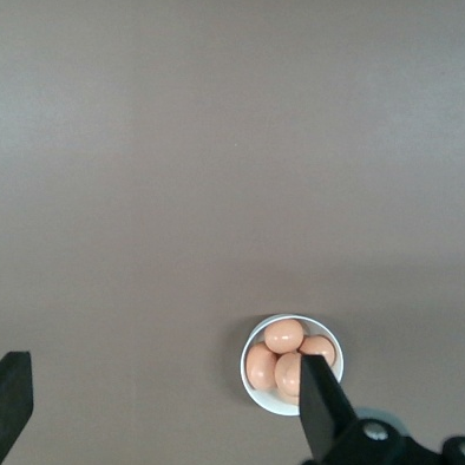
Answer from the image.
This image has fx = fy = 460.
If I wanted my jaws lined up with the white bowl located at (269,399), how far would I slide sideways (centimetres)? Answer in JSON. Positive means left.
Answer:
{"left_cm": -9}
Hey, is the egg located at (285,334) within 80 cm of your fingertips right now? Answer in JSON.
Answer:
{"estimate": true}
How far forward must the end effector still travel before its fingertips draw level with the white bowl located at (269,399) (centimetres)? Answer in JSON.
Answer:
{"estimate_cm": 34}
